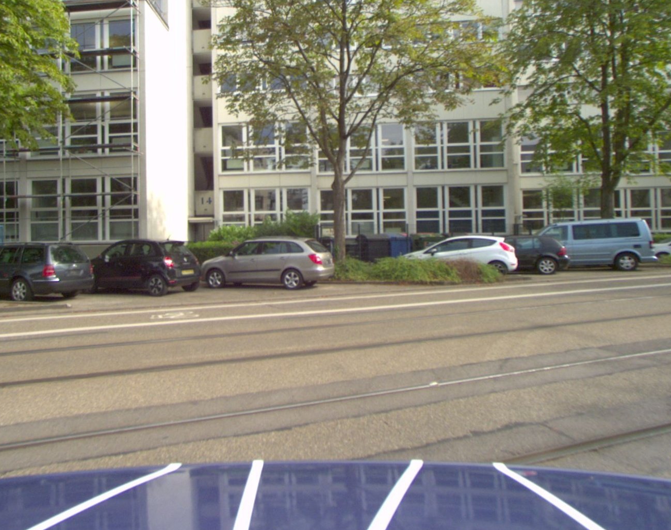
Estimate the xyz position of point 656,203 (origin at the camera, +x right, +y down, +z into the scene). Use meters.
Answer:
(20.21, -4.18, 34.13)

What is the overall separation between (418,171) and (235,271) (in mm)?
17411

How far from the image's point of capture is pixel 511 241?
28.4 metres

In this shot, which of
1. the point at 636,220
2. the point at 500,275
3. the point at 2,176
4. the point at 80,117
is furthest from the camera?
the point at 636,220

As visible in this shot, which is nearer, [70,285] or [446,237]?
[70,285]

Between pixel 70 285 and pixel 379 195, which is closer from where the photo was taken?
pixel 70 285

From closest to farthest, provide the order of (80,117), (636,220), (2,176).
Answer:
(2,176), (80,117), (636,220)

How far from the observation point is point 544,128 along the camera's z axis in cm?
2636

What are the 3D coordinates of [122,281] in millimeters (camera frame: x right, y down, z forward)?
(-5846, 454, 12040)

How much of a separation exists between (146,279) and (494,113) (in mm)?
22917

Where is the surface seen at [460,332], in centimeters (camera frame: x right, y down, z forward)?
(227, 125, 971)

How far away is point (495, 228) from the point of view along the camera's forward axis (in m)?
28.2

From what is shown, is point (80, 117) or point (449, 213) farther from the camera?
point (449, 213)

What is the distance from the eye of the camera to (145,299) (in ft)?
39.8

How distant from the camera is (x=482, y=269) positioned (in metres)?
16.4

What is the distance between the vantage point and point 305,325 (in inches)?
409

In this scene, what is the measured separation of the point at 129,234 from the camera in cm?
1891

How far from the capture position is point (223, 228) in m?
24.0

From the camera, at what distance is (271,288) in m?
12.8

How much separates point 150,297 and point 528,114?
22.2 m

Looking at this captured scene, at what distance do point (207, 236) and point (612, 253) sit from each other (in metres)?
19.1

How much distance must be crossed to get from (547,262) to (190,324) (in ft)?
45.3

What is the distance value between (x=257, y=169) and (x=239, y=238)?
461cm
